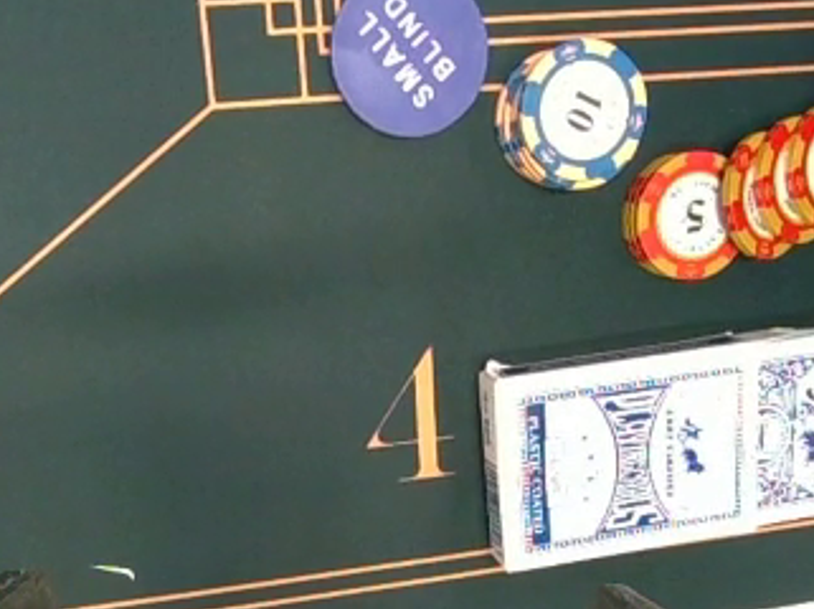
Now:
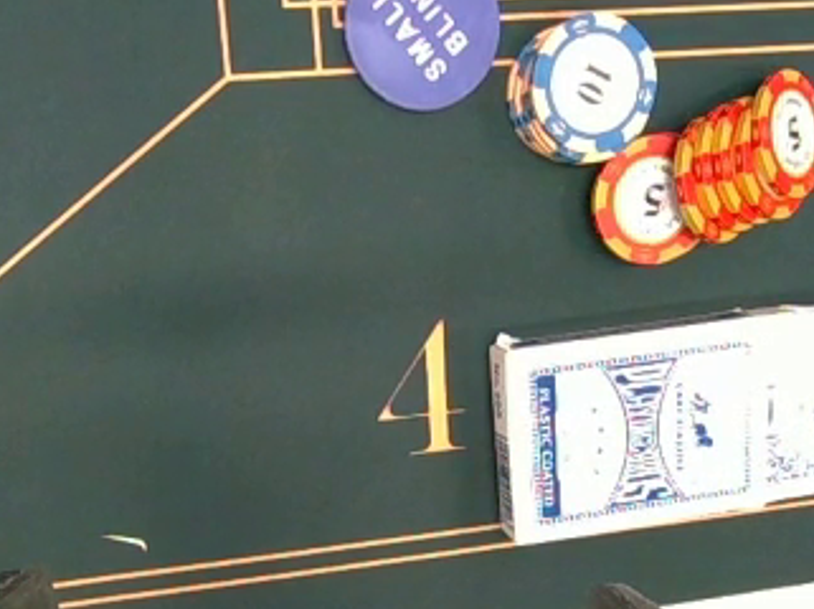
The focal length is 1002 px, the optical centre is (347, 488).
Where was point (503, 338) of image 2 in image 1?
[492, 365]
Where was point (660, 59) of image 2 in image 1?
[650, 83]
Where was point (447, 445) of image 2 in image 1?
[437, 471]
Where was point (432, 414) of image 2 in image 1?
[421, 441]
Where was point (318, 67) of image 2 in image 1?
[303, 94]
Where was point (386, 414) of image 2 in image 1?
[375, 442]
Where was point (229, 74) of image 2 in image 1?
[213, 102]
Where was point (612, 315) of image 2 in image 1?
[602, 342]
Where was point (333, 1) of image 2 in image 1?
[318, 27]
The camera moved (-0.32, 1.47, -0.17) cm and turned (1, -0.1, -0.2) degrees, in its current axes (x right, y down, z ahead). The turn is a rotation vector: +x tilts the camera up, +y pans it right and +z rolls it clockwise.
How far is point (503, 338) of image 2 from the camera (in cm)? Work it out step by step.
In image 1: (492, 365)
Lens distortion: small
Without the rotation = (492, 365) rotated by (-1, 0.1, 0.2) degrees = (494, 383)
Disparity in y = 383 - 338 = 45 px
Pixels from centre = 383 - 488 = -105 px
Depth = (focal length × move down - pixels from centre × move ahead) / disparity = (1002 × 1.47 - (-105) × (-0.17)) / 45 = (1472.94 - 17.85) / 45 = 1455.09 / 45 = 32.3 cm
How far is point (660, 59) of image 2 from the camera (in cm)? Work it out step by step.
In image 1: (650, 83)
Lens distortion: small
Without the rotation = (650, 83) rotated by (-1, 0.1, 0.2) degrees = (651, 104)
Disparity in y = 104 - 59 = 45 px
Pixels from centre = 104 - 488 = -384 px
Depth = (focal length × move down - pixels from centre × move ahead) / disparity = (1002 × 1.47 - (-384) × (-0.17)) / 45 = (1472.94 - 65.28) / 45 = 1407.66 / 45 = 31.3 cm
